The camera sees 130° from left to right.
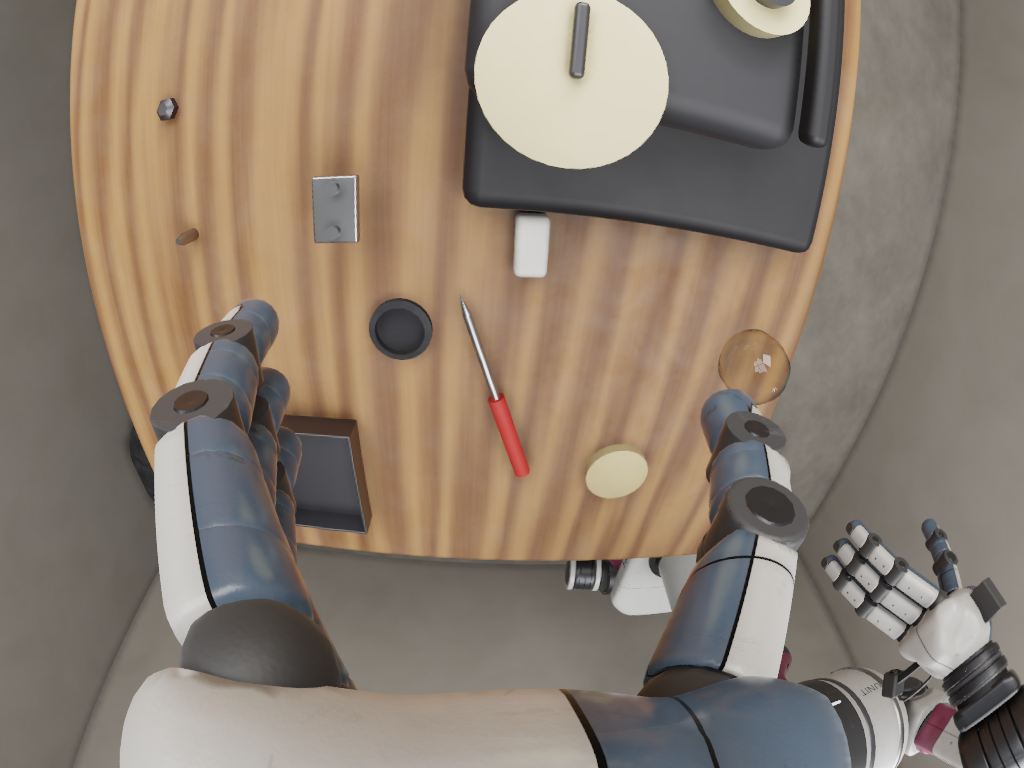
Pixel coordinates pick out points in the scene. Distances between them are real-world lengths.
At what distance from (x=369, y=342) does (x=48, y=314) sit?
4.624ft

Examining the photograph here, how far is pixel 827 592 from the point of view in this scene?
1.534m

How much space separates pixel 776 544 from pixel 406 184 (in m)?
0.335

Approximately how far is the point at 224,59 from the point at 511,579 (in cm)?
180.1

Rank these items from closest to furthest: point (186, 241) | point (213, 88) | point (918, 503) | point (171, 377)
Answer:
point (213, 88) → point (186, 241) → point (171, 377) → point (918, 503)

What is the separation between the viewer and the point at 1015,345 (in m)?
0.741

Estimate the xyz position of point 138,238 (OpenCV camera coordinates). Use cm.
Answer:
(-36.4, -14.2, 31.5)

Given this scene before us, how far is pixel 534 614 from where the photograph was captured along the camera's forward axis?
1.552m

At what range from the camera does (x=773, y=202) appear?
0.295 m

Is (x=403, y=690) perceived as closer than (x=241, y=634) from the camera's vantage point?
No

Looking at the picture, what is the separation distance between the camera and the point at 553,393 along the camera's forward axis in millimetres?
420

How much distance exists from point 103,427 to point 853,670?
7.066 feet

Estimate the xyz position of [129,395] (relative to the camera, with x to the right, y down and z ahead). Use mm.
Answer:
(-460, 14, 403)

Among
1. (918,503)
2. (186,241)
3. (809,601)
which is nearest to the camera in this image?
(186,241)

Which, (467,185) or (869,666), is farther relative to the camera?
(869,666)

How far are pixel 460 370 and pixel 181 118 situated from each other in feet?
1.153

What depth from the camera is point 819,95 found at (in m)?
0.190

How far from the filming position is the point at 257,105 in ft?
0.894

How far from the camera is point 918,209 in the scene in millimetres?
1017

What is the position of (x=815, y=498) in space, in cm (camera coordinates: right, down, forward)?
(138.3, 52.2, 168.1)

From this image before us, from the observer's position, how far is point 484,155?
27.9 centimetres

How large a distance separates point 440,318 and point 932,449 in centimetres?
173.8

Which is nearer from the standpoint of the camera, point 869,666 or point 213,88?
point 213,88
